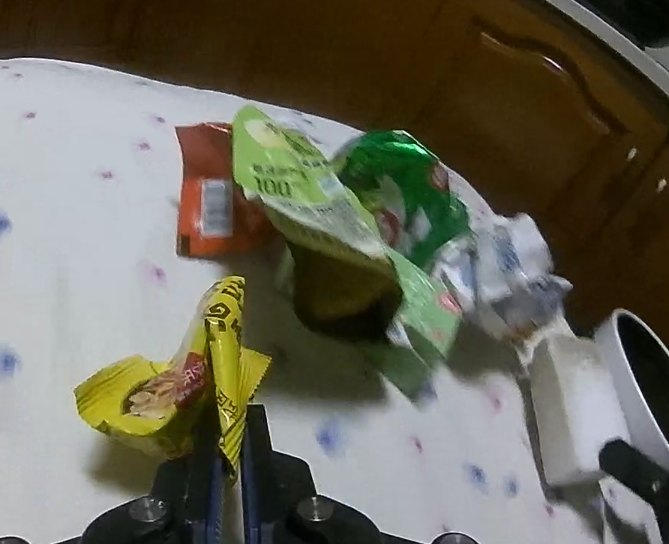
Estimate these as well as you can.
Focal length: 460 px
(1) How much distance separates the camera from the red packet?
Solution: 21.0 centimetres
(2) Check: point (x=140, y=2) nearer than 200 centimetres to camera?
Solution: Yep
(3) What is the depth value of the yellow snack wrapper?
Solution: 10.6 centimetres
